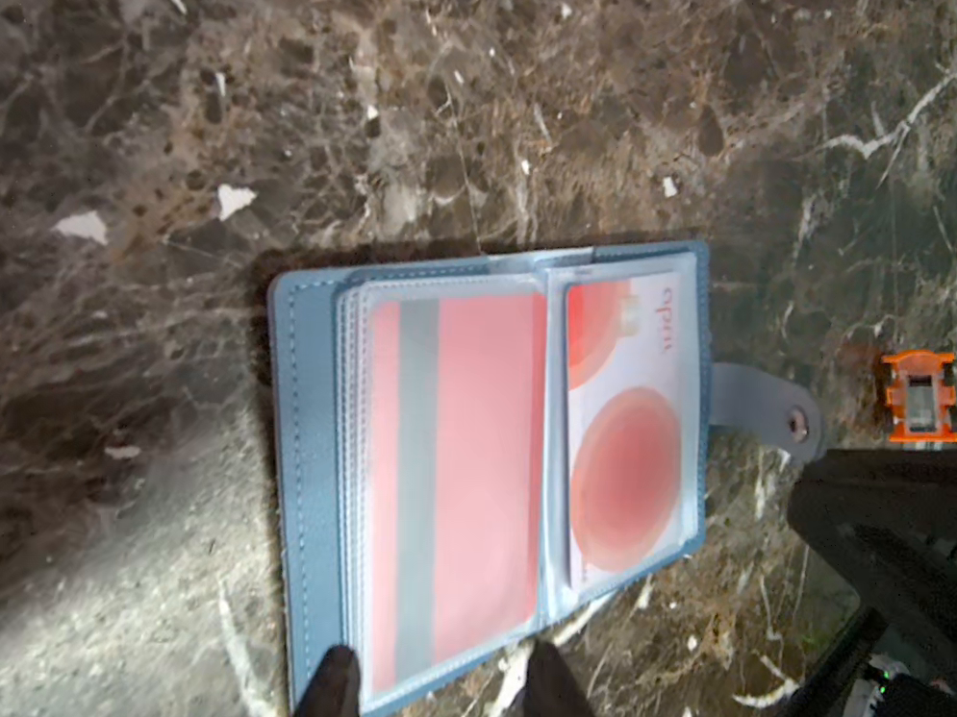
Q: Say right or left: which way should the small orange toy car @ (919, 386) move to be centred horizontally in this photo?
Options: right | left
A: left
Q: Which direction, right or left, gets the small orange toy car over to the red-pink circle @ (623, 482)?
Options: left | right
A: left
Q: Seen from the camera, does the red-pink circle appear farther or closer than the small orange toy car?
Options: farther | closer
A: closer
